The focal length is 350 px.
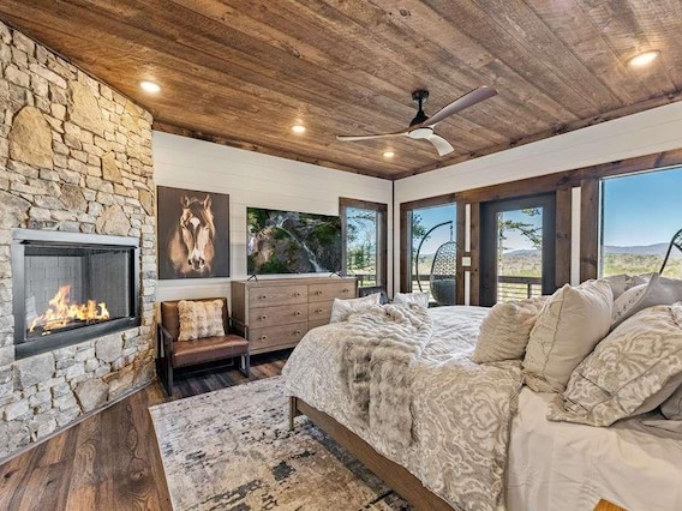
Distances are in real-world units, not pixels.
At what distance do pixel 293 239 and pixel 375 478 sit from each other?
3305mm

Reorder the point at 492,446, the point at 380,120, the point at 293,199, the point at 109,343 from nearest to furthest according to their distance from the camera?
the point at 492,446
the point at 109,343
the point at 380,120
the point at 293,199

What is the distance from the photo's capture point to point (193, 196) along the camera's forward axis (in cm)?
406

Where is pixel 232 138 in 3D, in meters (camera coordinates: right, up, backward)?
(-1.38, 1.48, -4.34)

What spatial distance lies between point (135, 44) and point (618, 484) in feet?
11.5

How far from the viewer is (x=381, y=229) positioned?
6150 millimetres

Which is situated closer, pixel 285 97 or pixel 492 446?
pixel 492 446

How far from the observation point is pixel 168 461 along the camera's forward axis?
88.1 inches

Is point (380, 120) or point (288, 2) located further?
point (380, 120)

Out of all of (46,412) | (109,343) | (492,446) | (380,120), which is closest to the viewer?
(492,446)

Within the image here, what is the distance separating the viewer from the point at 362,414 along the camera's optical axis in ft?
6.46

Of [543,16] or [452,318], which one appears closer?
[543,16]

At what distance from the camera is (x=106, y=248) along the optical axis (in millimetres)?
3065

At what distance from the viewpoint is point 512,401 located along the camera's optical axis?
1.47 metres

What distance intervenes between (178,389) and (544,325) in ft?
10.7

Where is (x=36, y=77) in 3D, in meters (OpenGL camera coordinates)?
(-2.20, 1.29, -2.42)

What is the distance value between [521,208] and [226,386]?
161 inches

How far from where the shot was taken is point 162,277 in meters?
3.85

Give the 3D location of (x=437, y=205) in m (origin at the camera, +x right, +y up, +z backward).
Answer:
(1.50, 0.78, -5.50)

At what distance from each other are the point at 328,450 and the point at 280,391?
110 centimetres

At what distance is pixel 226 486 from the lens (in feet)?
6.62

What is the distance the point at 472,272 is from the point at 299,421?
322cm

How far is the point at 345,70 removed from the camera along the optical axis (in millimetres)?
2771
